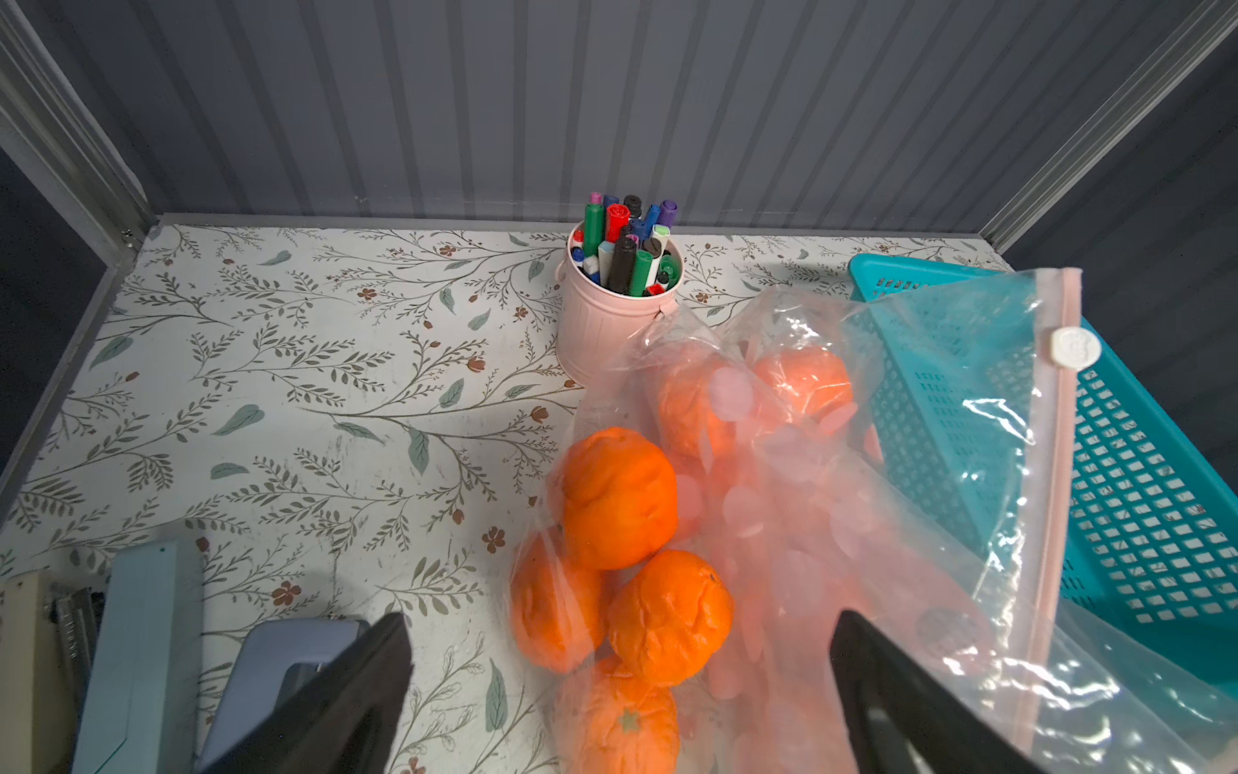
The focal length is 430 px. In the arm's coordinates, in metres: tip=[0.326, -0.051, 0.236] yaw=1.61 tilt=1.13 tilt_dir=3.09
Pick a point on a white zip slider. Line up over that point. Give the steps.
White zip slider: at (1075, 348)
Going straight down, the gripper lands at: (551, 704)
Offset right in the picture ≈ 0.175 m
Offset up in the picture ≈ 0.094 m
Picture right, in the arm's axes = (cos(yaw), sin(yaw)) = (cos(1.61), sin(1.61)) = (-0.039, 0.999)
Picture up, in the arm's axes = (-sin(yaw), cos(yaw)) = (-0.999, -0.039)
Move = offset right × picture right + offset up × picture up = 0.175 × (-0.039, 0.999) + 0.094 × (-0.999, -0.039) = (-0.101, 0.171) m
New position = tip + move = (0.326, -0.051) + (-0.101, 0.171) = (0.225, 0.120) m
Distance to move = √((-0.101)² + 0.171²) = 0.199 m
Lined up before moving (within 0.02 m)? 0.199 ≥ 0.02, so no
